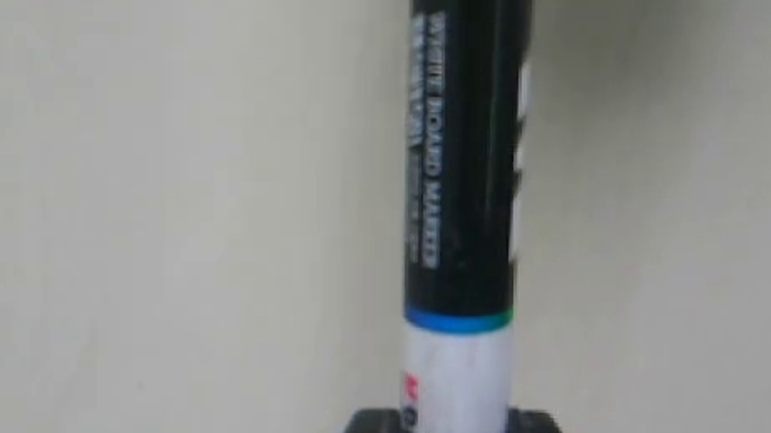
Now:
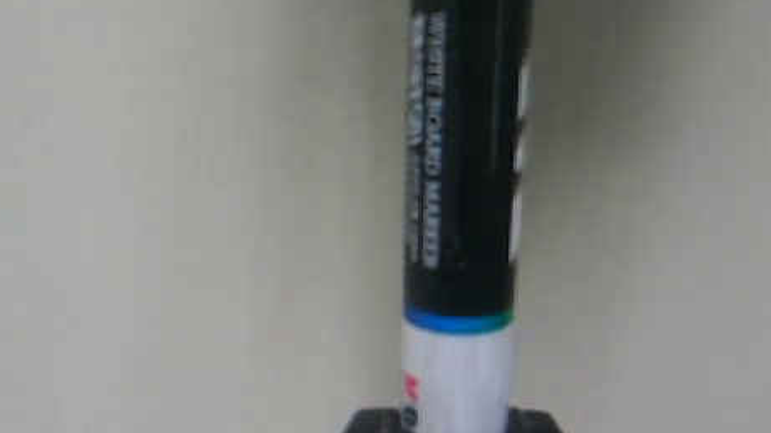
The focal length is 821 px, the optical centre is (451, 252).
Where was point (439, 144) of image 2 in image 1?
moved
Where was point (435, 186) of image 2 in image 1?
moved
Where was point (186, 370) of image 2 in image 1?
[269, 247]
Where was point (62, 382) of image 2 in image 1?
[166, 246]
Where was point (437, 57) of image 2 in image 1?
moved
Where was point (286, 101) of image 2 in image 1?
[380, 15]
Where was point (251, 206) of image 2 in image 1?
[340, 106]
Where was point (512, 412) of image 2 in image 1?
on the gripper
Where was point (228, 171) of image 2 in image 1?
[324, 73]
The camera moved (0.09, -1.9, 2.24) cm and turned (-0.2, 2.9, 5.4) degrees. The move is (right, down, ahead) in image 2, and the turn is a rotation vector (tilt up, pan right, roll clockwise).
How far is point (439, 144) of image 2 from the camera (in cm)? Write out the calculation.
Match in image 1: it moved, so can't triangulate
Depth ≈ 9.0 cm
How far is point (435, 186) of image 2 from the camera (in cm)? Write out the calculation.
Match in image 1: it moved, so can't triangulate
Depth ≈ 9.2 cm
